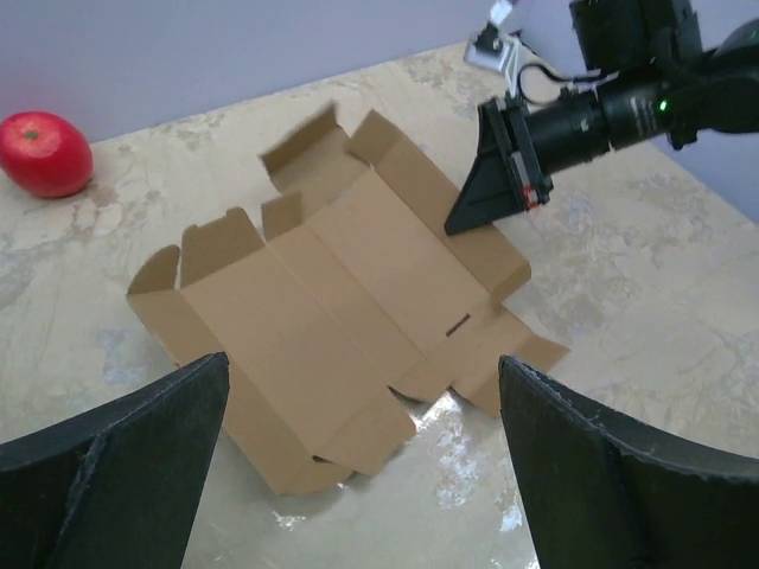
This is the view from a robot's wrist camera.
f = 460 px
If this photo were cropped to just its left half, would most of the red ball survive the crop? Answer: yes
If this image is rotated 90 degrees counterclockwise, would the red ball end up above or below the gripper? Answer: below
